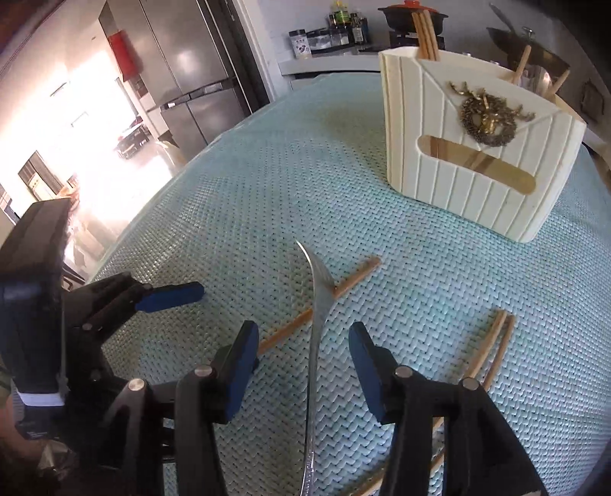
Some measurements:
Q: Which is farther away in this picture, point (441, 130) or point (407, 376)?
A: point (441, 130)
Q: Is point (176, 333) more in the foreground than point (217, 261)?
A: yes
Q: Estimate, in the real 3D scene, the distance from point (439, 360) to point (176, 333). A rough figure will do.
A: ~20 centimeters
